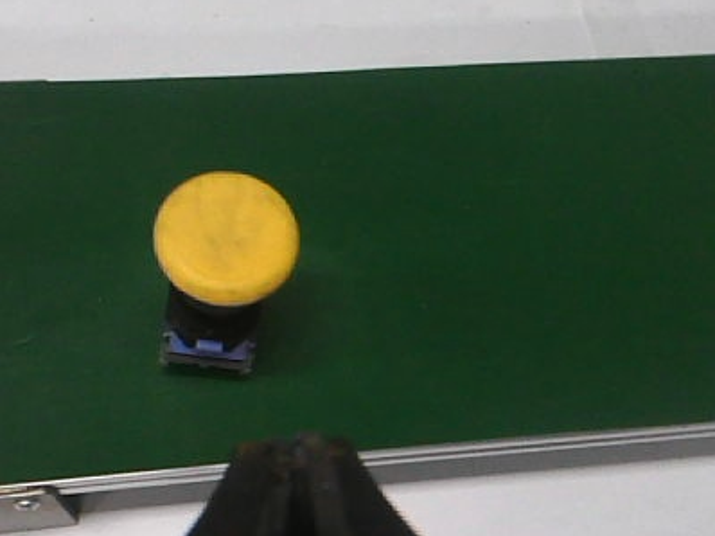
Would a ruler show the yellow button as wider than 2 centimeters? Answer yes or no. yes
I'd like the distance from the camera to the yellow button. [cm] 23.3 centimeters
